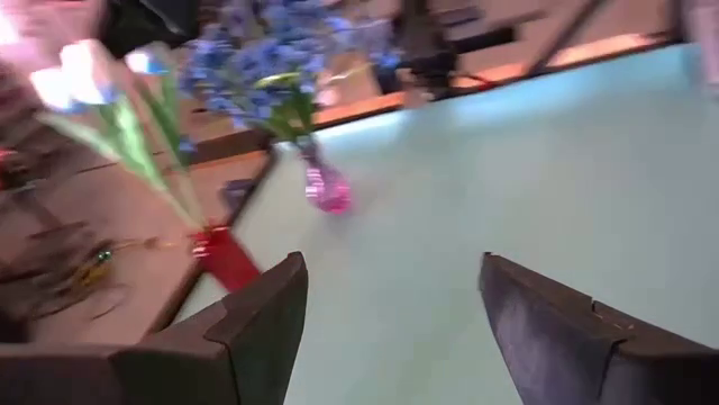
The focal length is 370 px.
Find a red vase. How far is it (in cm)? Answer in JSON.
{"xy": [220, 254], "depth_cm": 42.9}
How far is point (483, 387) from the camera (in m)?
0.31
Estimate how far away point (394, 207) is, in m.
0.53
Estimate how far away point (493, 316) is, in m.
0.10
